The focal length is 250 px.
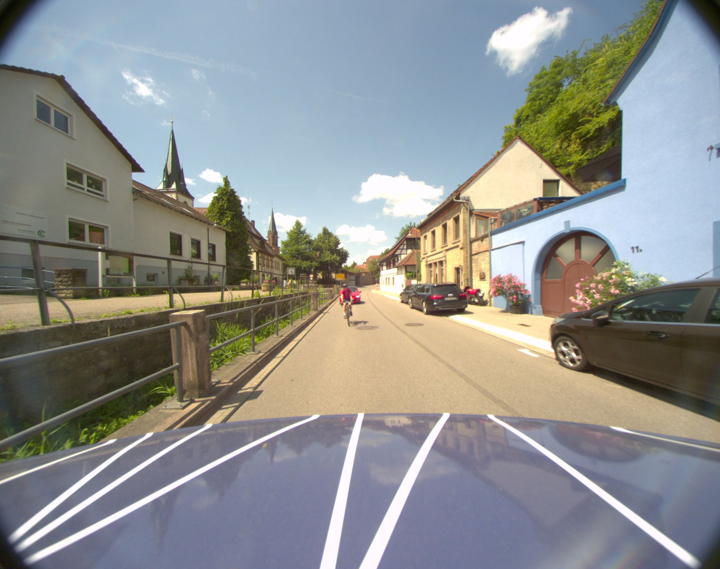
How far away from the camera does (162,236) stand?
744 inches

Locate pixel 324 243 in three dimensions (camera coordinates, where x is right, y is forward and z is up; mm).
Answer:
(-8968, 61453, 10691)

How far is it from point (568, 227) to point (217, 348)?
10915 mm

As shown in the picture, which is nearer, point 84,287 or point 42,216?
point 84,287

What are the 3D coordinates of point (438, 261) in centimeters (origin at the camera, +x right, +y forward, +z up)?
(628, 2065, 209)

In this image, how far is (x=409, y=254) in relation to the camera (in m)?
35.0

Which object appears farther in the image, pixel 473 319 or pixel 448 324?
pixel 473 319

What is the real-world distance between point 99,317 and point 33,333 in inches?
72.1

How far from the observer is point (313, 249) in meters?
57.7

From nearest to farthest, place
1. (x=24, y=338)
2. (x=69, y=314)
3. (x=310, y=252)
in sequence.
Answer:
1. (x=24, y=338)
2. (x=69, y=314)
3. (x=310, y=252)

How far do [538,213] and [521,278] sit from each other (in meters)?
2.72

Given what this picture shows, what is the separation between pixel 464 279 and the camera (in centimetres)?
1598

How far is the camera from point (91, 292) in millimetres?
8708

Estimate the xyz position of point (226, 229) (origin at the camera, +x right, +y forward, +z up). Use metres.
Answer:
(-14.86, 27.82, 6.32)

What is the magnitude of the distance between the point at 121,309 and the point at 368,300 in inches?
768

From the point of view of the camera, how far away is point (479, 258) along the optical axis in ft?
48.7

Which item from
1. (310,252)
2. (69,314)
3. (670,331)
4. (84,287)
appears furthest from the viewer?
(310,252)

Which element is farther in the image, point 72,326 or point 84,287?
point 84,287

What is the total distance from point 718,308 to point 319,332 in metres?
8.37

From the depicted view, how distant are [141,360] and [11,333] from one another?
1.42m

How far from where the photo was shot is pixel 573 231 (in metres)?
8.30

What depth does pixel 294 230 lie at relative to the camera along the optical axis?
56.9 meters

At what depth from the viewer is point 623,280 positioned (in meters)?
6.31
